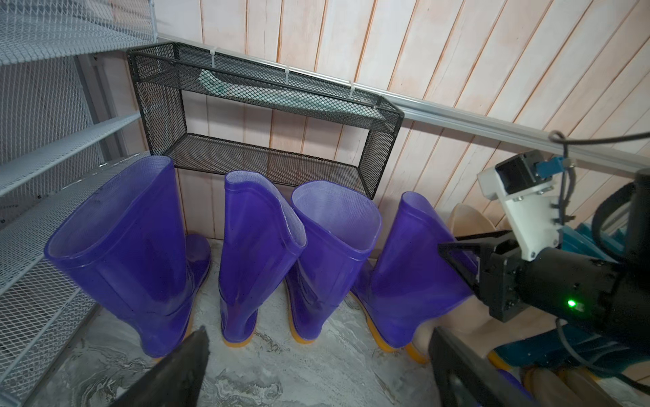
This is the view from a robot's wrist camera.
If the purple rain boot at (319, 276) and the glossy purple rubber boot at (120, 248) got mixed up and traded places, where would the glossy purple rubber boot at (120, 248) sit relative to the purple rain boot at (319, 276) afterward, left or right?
right
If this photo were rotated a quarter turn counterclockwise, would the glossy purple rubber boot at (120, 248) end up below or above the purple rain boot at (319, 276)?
below
